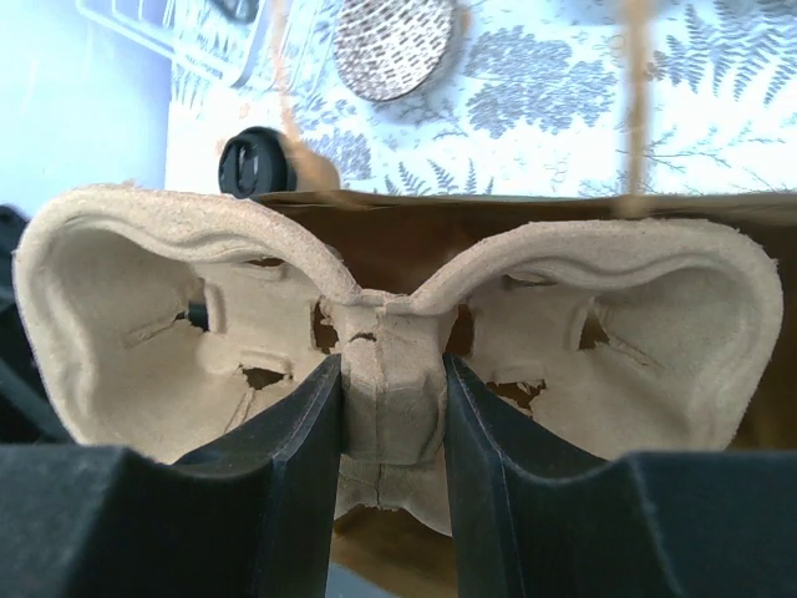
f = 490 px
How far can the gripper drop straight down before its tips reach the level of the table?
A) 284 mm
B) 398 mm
A) 284 mm
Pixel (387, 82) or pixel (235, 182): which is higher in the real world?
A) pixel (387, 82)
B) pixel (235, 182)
B) pixel (235, 182)
